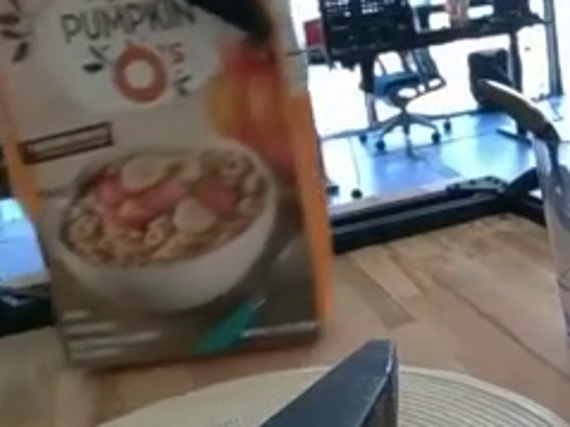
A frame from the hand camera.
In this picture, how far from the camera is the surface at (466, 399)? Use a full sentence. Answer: The surface at (466, 399) is at a depth of 46.5 cm.
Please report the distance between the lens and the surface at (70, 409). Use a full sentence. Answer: The surface at (70, 409) lies at roughly 58.0 cm from the camera.
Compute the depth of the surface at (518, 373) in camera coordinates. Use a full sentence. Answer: From where the picture was taken, the surface at (518, 373) is about 48.3 cm away.
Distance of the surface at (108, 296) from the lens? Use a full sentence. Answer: The distance between the camera and the surface at (108, 296) comes out to 59.5 cm.
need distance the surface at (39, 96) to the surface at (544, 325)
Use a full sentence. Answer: A straight line from the surface at (39, 96) to the surface at (544, 325) would be 37.7 cm long.
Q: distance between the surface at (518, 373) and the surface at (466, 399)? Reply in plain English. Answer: Straight-line distance, the surface at (518, 373) to the surface at (466, 399): 4.4 cm.
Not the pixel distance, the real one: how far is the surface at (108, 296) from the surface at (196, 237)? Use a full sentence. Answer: Measured in 3D, the distance from the surface at (108, 296) to the surface at (196, 237) is 7.9 cm.
